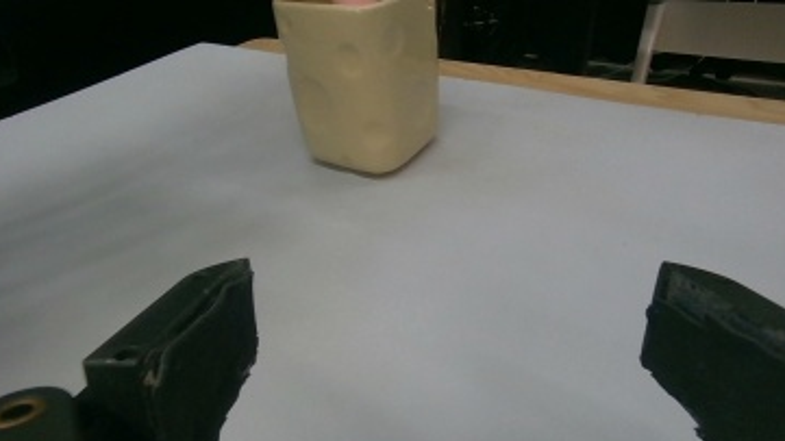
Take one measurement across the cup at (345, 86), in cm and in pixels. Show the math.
Physical size ≈ 9.8 cm
Edge pixels: (292, 86), (438, 86)
Size in the image = 438 - 292 = 146 px
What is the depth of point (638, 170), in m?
0.307
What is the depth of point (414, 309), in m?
0.233
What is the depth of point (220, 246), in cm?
28.5
